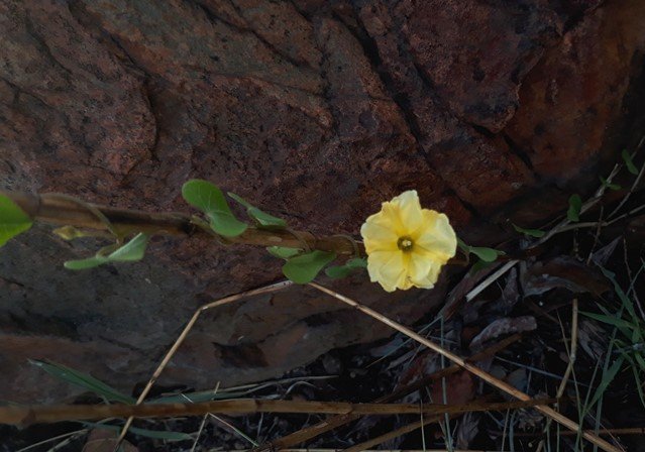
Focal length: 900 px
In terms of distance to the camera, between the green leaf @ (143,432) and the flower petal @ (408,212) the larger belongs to the green leaf.
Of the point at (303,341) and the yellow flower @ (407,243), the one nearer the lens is the yellow flower @ (407,243).
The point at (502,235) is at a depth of 16.8 in.
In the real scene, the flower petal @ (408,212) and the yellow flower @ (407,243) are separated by 0.5 in, point to point.
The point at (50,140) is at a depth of 14.0 in.
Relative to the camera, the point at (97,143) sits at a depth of 14.1 in.
